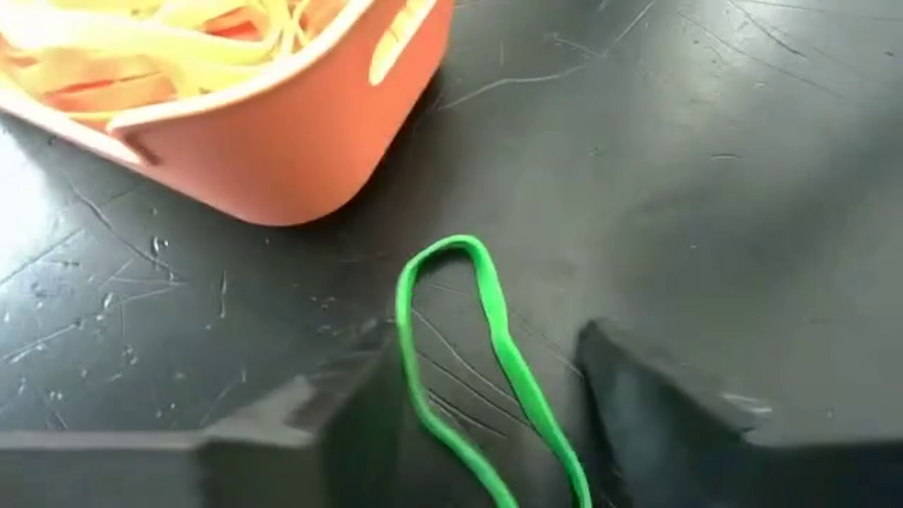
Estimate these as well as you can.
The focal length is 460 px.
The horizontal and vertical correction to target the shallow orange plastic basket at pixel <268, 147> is 4.0 centimeters to the left and 4.7 centimeters up.
